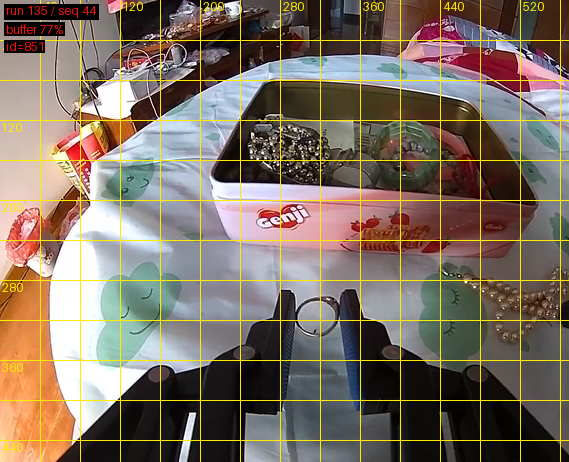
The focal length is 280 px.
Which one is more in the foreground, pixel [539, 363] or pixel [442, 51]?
pixel [539, 363]
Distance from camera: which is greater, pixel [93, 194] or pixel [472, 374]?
pixel [93, 194]
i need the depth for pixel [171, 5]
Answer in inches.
40.3
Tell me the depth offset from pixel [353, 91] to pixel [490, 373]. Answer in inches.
-6.8
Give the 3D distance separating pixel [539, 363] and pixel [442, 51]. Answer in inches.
38.1
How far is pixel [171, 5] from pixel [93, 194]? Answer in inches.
57.9
